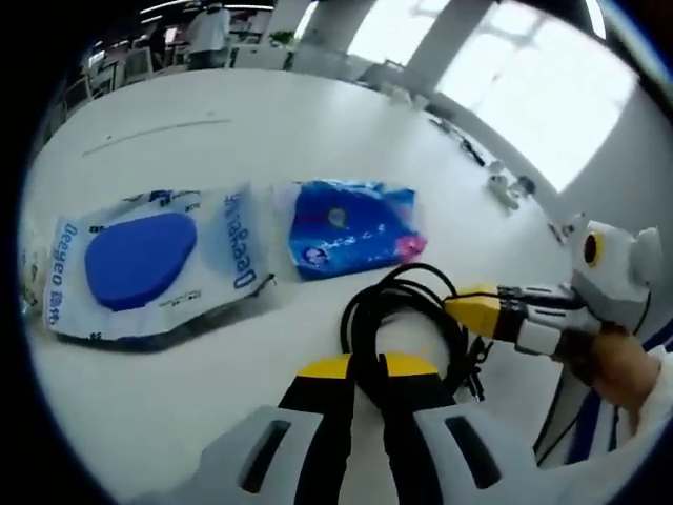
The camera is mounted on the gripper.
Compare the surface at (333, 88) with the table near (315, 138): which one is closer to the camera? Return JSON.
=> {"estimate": "table near (315, 138)"}
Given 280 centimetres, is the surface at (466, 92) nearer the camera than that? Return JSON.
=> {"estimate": true}
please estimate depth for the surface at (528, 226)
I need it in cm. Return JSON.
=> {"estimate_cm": 53.9}
